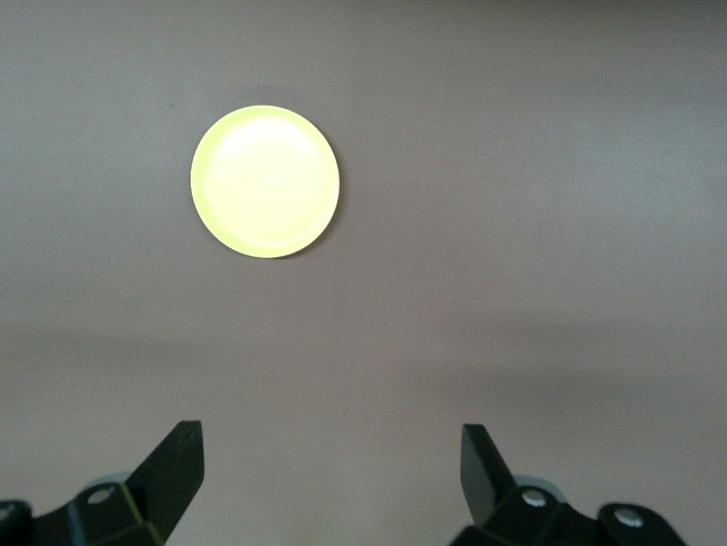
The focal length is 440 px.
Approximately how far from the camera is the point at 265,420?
0.605 meters

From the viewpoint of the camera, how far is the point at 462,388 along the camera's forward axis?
1.945 feet

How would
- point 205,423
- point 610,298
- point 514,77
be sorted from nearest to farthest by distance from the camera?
1. point 514,77
2. point 610,298
3. point 205,423

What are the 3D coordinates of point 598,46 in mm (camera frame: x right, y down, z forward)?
(279, -275, 524)

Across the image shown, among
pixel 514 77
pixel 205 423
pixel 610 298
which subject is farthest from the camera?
pixel 205 423

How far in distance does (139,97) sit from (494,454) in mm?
592

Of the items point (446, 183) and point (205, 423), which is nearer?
point (446, 183)

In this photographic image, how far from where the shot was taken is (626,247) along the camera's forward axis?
22.04 inches

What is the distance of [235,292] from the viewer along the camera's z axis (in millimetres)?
579

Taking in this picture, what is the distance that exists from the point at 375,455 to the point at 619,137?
523mm

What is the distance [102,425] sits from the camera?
2.006ft

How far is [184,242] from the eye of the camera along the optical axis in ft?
1.870

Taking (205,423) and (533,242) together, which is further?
(205,423)

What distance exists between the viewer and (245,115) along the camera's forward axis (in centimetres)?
53.3

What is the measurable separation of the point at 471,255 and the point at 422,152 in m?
0.144

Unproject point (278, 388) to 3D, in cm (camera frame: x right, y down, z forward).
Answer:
(-11.9, 15.5, 59.8)

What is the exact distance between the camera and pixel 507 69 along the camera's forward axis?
530 mm

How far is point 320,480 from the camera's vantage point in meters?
0.617

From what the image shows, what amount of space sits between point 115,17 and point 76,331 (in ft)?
1.325

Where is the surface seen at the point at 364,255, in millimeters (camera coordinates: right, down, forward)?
(-3, -25, 568)

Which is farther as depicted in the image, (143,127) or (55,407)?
(55,407)

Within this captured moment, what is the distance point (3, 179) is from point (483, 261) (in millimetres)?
626

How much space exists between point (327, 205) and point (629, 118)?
387 mm
